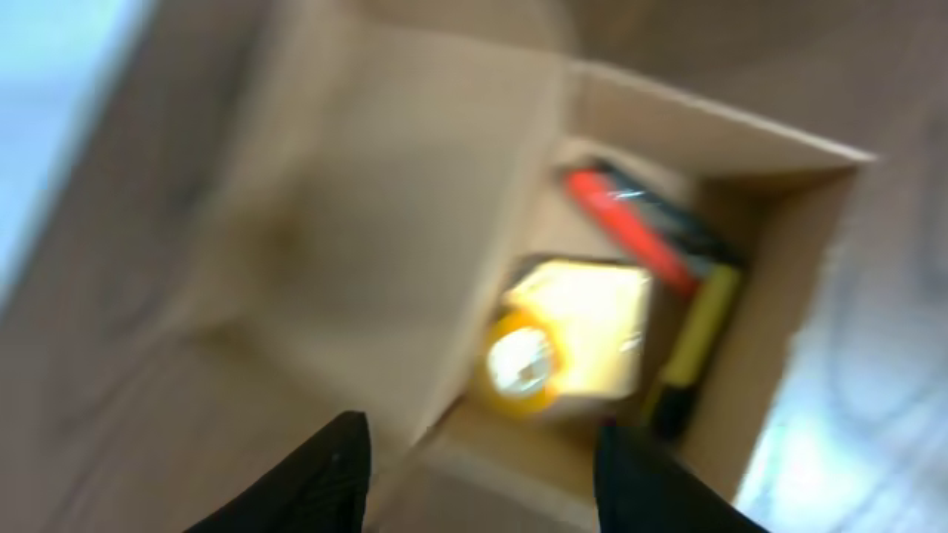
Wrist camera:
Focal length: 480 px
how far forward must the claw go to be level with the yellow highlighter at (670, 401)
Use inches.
About 5.8 inches.
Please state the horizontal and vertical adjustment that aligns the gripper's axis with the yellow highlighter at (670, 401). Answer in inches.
4.5 inches right / 4.8 inches down.
